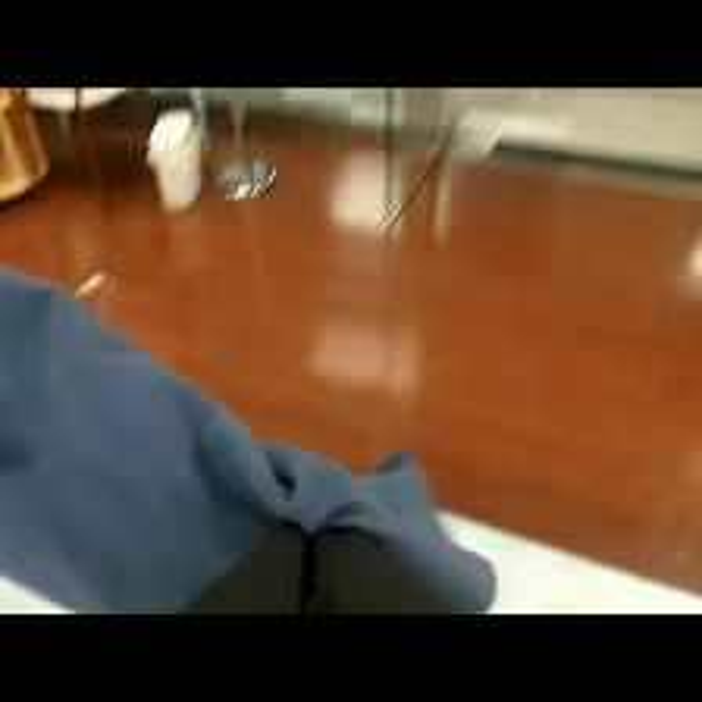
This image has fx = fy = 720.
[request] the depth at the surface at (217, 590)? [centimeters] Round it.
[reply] 14 cm
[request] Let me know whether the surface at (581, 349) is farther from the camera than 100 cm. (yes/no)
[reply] no
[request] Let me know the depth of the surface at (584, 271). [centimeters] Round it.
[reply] 84 cm
